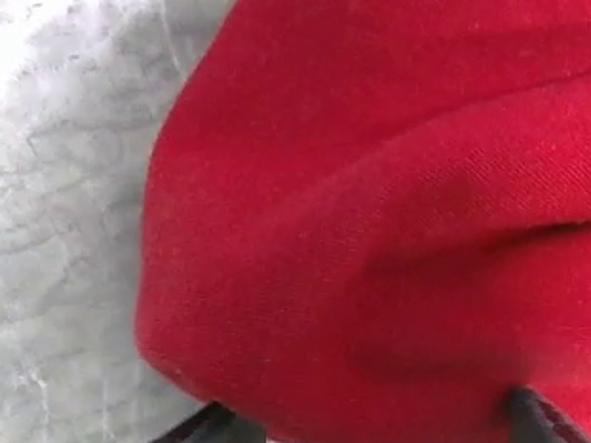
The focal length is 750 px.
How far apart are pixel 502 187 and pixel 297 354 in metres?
0.044

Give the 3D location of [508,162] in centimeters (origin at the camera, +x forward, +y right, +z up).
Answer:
(12.2, 3.5, 1.0)

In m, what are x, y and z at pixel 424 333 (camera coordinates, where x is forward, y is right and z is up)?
(0.128, 0.023, -0.020)

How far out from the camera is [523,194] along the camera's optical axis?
123 millimetres

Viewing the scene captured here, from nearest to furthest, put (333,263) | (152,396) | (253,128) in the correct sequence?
(333,263)
(253,128)
(152,396)

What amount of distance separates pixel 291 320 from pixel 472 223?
0.034 m

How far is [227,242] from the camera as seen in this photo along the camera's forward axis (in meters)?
0.125

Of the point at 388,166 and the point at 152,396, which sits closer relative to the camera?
the point at 388,166

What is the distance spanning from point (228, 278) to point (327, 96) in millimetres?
44

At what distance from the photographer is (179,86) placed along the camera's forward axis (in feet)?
0.542

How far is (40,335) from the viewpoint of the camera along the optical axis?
0.535ft

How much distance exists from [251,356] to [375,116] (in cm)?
5.3

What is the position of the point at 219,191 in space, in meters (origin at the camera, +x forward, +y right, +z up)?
(0.136, -0.013, 0.005)

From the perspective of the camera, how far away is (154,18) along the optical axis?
0.529 ft

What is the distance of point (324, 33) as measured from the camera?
0.145 m

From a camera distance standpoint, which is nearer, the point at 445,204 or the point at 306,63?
the point at 445,204

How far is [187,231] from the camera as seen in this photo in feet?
0.430

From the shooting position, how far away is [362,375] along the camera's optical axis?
127mm

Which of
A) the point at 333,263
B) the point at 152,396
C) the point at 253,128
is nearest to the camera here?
the point at 333,263

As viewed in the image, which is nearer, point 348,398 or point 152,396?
point 348,398

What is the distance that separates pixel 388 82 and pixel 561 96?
0.034m

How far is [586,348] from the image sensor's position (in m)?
0.132

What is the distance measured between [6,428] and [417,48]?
0.378 feet
